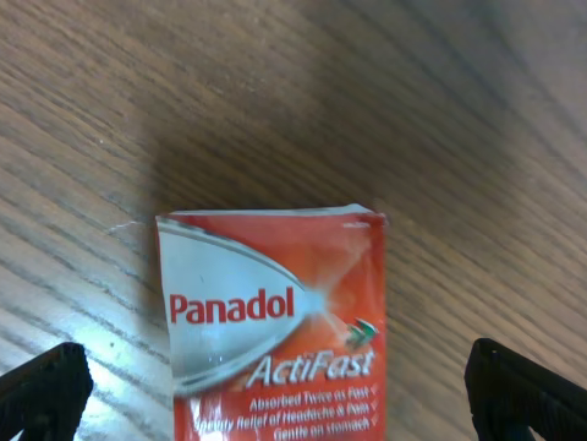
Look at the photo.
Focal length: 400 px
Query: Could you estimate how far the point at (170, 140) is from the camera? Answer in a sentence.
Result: The distance from the camera to the point at (170, 140) comes out to 5.7 inches.
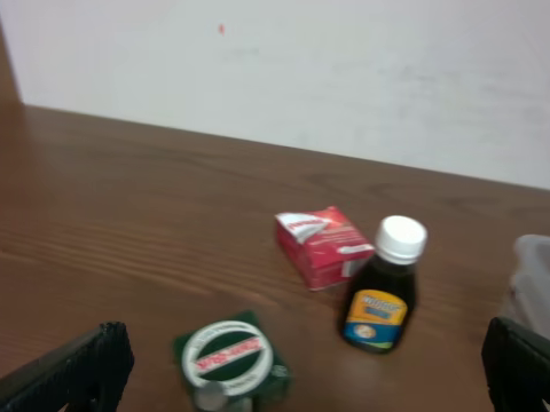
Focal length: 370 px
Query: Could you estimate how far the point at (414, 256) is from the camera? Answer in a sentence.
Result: The distance from the camera to the point at (414, 256) comes out to 9.4 inches.
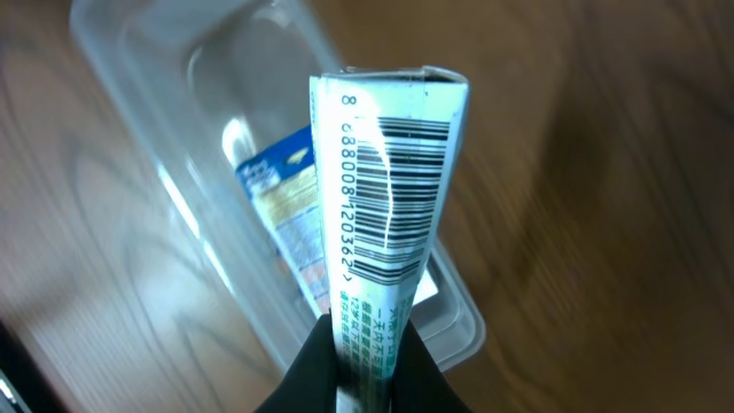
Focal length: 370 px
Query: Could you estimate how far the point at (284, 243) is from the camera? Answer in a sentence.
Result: The distance from the camera to the point at (284, 243) comes out to 12.3 inches.
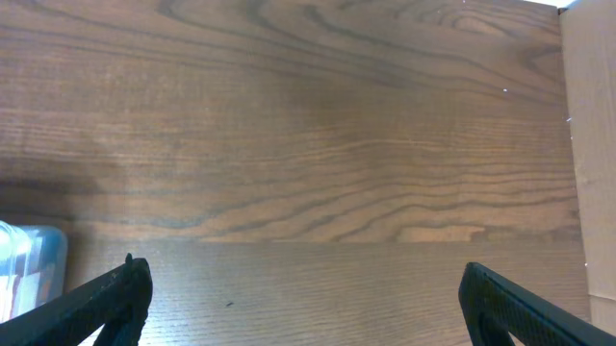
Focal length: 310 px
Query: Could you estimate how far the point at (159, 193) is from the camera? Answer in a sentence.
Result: The distance from the camera to the point at (159, 193) comes out to 12.6 inches.
